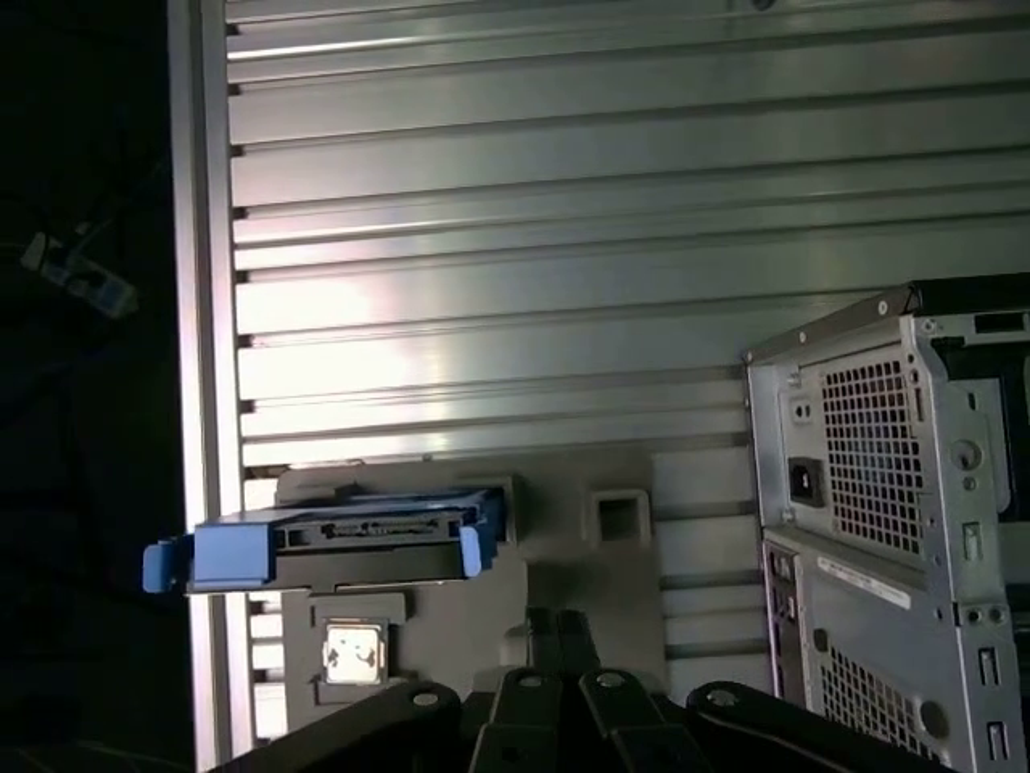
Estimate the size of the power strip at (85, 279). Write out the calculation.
Actual size ~ 24.7 cm
Edge pixels: (30, 245), (134, 310)
Size in pixels = sqrt((134 - 30)**2 + (310 - 245)**2) = 123 px
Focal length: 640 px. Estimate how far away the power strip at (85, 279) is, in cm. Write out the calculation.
Depth = focal length * actual size / size in pixels = 640 * 24.7 / 123 = 128.5 cm
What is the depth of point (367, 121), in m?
0.39
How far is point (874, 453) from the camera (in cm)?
26.0
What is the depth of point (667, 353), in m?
0.38
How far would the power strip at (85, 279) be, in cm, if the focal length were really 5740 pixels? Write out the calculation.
Depth = focal length * actual size / size in pixels = 5740 * 24.7 / 123 = 1152.7 cm
